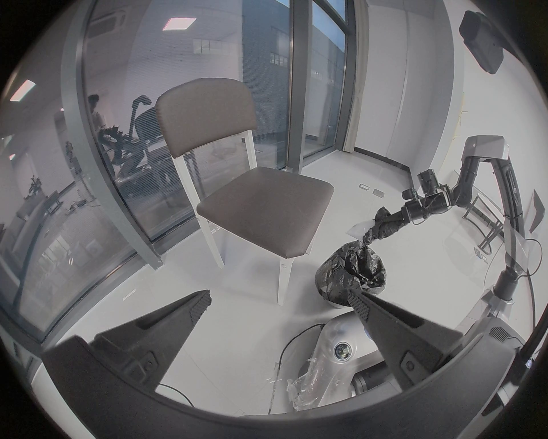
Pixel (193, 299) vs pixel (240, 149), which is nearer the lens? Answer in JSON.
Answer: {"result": "pixel (193, 299)"}
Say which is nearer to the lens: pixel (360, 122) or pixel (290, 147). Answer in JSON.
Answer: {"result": "pixel (290, 147)"}
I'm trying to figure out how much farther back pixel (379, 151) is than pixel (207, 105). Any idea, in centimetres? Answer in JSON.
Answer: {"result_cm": 179.7}
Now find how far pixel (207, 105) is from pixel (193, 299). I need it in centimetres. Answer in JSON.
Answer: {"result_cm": 49.0}
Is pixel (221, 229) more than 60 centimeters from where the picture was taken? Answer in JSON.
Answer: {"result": true}
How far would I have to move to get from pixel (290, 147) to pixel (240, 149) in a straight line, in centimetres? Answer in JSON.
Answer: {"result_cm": 59.3}
